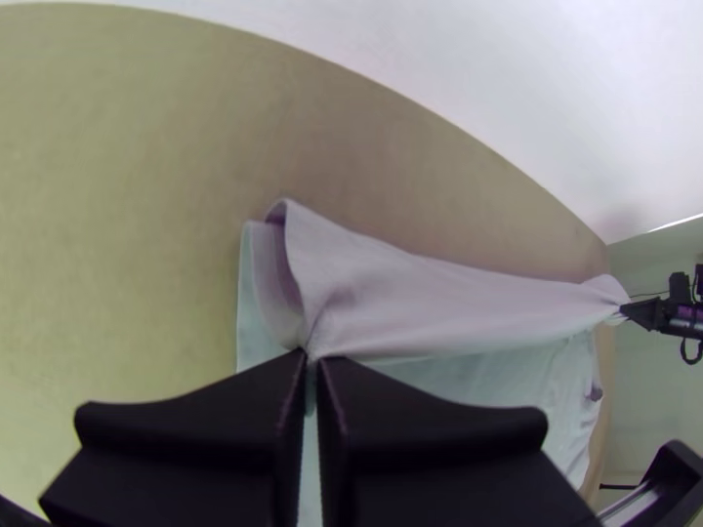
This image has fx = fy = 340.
Q1. How far do you reckon the point at (269, 26) is from the point at (124, 496) in centimeters? Just the number.
A1. 30.5

Q2. Is the point at (364, 70) nearer to the camera than the point at (269, 26), or the other way round?
A2. point at (269, 26)

Q3. Of the point at (570, 110) and the point at (527, 180), which is a longer way from the camera?
A3. point at (527, 180)

Q4. Report the depth value at the point at (534, 163). [centimeters] Just the number.
A4. 43.3

